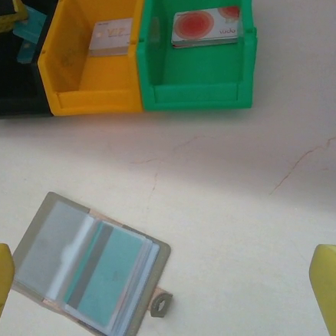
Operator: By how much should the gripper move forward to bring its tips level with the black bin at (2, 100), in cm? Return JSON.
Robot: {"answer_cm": 31}
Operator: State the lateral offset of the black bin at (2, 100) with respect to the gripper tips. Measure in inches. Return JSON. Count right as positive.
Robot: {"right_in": -8}
